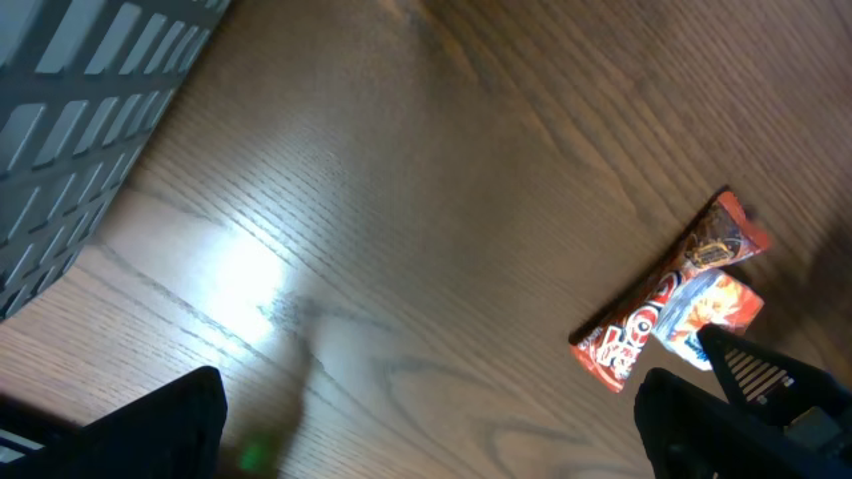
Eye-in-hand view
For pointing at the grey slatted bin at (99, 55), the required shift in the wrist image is up.
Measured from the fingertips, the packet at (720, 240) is 32 centimetres away.
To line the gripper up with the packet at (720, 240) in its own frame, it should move 22 centimetres right and 7 centimetres down.
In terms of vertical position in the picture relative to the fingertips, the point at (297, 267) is further up.
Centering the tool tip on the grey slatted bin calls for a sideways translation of 12 centimetres left.
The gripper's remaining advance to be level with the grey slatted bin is 9 centimetres.
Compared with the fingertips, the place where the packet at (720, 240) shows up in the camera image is higher.
